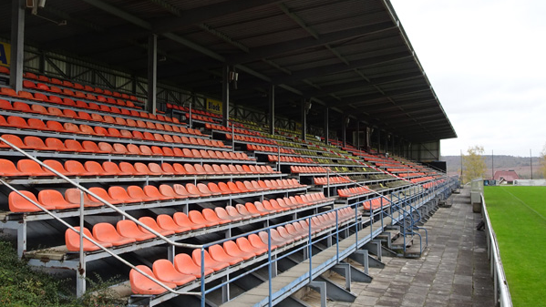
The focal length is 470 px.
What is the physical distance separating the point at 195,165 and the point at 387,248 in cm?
666

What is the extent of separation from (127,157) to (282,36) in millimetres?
9501

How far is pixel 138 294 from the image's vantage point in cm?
498

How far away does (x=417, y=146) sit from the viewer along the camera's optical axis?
6729cm

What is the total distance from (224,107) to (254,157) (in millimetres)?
3039

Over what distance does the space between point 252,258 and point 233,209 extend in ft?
7.89

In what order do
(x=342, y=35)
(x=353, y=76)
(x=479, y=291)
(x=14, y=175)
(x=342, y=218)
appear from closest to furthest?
(x=14, y=175), (x=479, y=291), (x=342, y=218), (x=342, y=35), (x=353, y=76)

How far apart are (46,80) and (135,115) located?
2892mm

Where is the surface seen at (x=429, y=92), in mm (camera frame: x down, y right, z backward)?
(-4071, 10255, -32396)

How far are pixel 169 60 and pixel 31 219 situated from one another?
15028 millimetres

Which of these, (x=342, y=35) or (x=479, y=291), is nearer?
(x=479, y=291)

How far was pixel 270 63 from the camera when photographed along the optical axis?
20.8m

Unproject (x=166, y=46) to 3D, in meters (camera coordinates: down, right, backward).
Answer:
(-4.03, -3.99, -17.29)

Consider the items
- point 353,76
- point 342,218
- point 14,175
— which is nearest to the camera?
point 14,175

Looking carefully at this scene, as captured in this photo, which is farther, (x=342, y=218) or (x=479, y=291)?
(x=342, y=218)

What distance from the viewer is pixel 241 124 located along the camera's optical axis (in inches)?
916

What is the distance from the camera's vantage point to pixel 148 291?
16.4 ft

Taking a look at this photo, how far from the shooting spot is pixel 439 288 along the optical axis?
1058cm

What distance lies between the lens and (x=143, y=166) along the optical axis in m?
9.24

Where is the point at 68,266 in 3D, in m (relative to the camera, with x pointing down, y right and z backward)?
(1.18, -2.13, -4.82)

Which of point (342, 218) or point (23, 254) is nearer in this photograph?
point (23, 254)

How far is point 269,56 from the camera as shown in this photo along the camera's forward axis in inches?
717

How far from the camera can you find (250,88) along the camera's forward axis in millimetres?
25404
